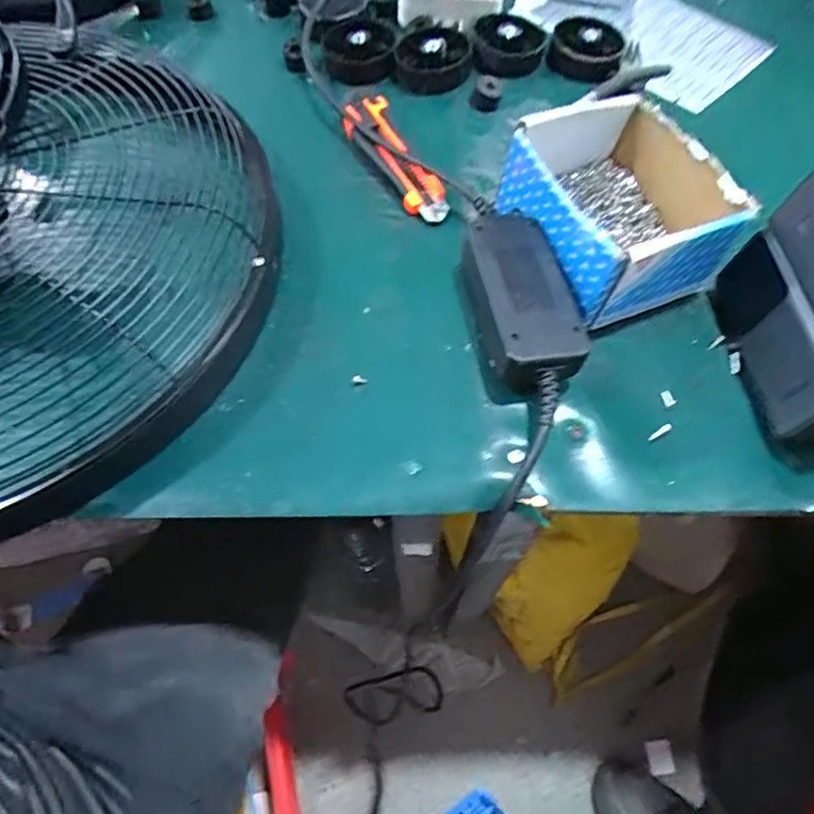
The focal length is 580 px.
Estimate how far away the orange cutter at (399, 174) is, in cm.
45.2
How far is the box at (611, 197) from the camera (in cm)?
39.4
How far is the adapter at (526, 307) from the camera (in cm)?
37.1
